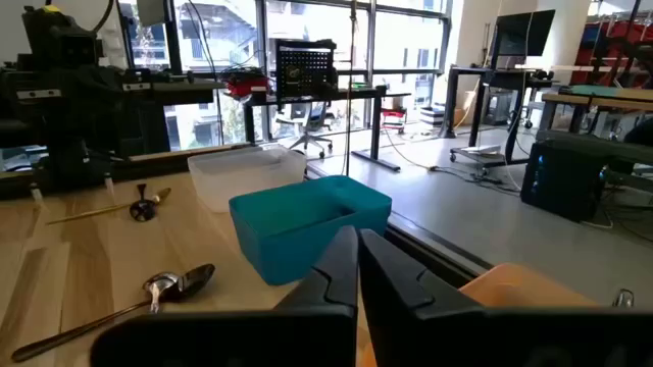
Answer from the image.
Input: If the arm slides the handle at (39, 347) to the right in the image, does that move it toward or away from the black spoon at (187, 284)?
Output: Toward.
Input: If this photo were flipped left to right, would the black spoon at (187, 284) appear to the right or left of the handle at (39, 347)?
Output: Left.
